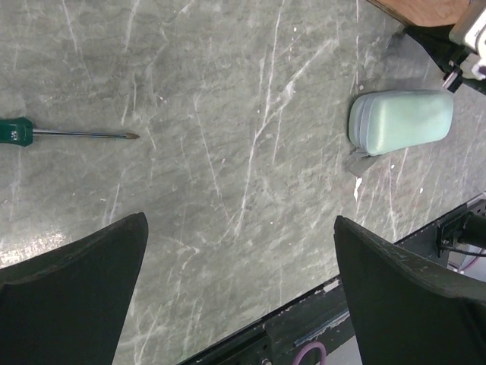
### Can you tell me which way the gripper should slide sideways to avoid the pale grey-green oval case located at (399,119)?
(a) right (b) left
b

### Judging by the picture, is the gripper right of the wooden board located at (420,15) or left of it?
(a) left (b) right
a

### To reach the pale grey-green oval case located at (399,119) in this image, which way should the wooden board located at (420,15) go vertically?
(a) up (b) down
b

